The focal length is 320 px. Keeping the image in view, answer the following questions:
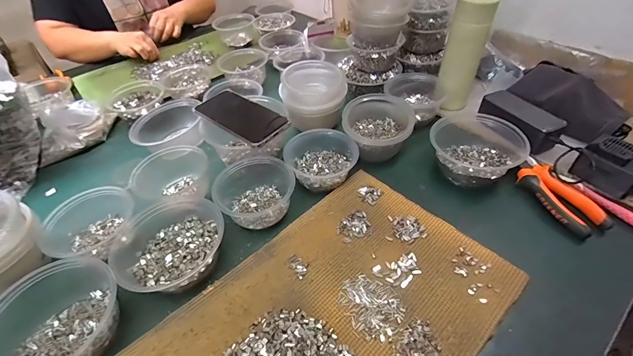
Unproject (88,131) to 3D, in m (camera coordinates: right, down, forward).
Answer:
(-0.446, -0.090, 0.617)

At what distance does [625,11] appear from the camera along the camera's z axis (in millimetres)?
556

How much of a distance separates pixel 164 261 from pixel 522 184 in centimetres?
52.1

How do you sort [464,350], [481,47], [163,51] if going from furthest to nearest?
[163,51] → [481,47] → [464,350]

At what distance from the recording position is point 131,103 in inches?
26.22

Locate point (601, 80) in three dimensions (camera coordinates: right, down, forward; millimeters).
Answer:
(519, -176, 574)

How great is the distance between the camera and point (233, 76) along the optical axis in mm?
740

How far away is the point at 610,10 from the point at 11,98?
1.05 m

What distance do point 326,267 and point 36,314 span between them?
1.447ft

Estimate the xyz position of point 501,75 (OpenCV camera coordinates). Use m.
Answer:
(0.385, -0.213, 0.656)

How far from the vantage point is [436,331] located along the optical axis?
1.115ft

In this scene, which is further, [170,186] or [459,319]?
[170,186]

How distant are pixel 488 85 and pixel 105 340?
2.537ft

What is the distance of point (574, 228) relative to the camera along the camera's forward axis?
0.42 metres

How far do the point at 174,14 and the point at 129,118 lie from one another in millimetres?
452

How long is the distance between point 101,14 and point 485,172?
41.20 inches

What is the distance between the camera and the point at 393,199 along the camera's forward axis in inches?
18.54

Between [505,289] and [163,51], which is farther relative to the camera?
[163,51]

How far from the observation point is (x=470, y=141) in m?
0.56

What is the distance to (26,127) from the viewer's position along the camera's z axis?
0.55 meters

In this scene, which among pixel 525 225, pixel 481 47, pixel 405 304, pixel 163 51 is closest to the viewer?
pixel 405 304

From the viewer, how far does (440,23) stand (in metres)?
0.62
